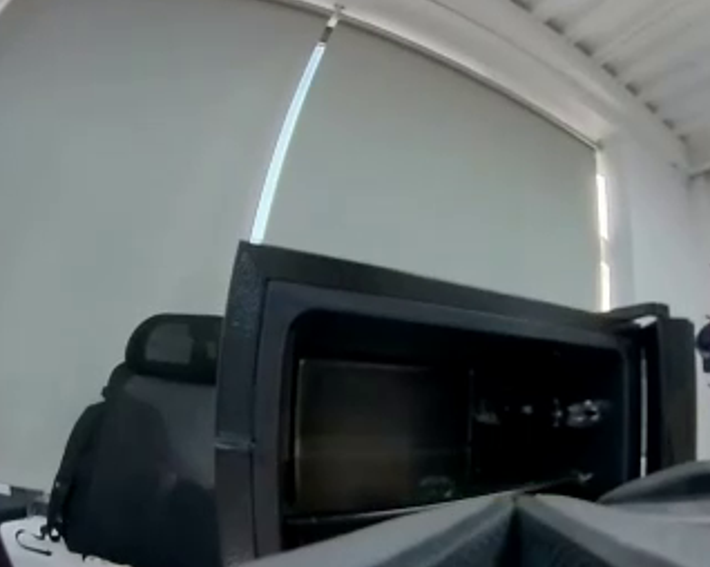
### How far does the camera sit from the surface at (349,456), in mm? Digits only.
462

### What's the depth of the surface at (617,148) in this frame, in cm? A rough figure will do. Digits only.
160

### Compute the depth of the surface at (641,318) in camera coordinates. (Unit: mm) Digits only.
252

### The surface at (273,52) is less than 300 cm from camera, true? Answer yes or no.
yes

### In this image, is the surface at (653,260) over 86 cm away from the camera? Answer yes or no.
yes

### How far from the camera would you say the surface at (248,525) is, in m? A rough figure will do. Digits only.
0.17

